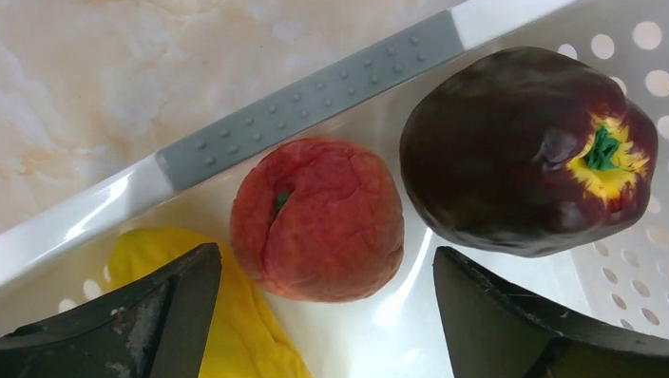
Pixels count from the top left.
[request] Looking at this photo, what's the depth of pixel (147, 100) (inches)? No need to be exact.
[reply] 7 inches
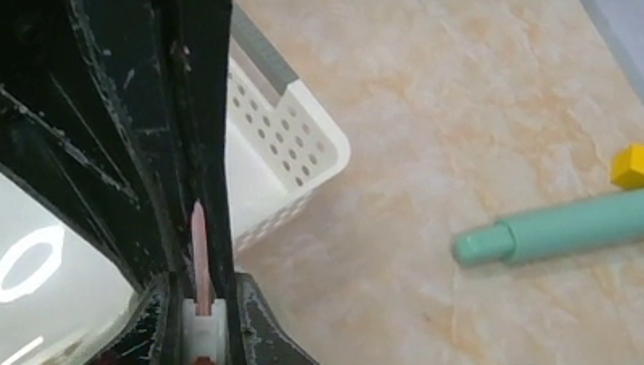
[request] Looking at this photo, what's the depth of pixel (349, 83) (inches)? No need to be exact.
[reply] 22 inches
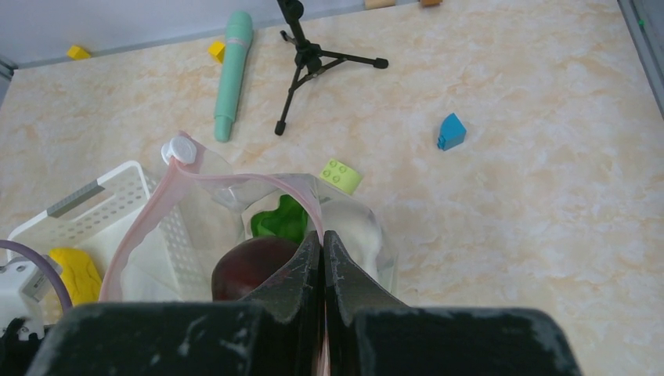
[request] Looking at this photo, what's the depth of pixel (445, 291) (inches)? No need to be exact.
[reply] 16 inches
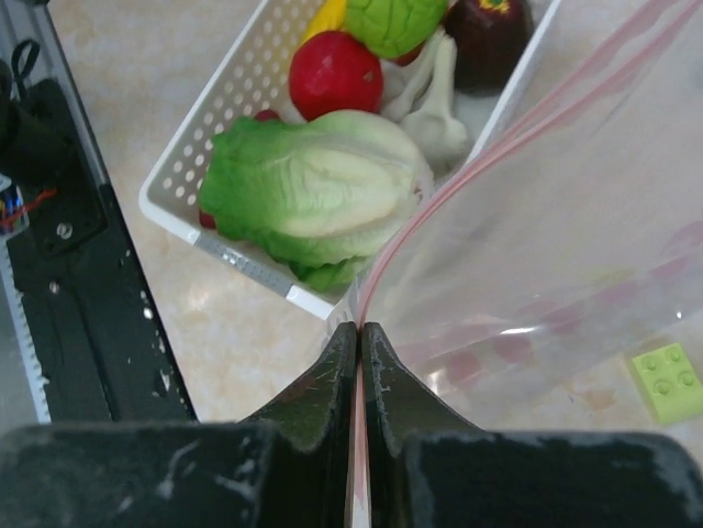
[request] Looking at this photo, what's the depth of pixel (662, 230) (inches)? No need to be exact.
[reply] 13 inches
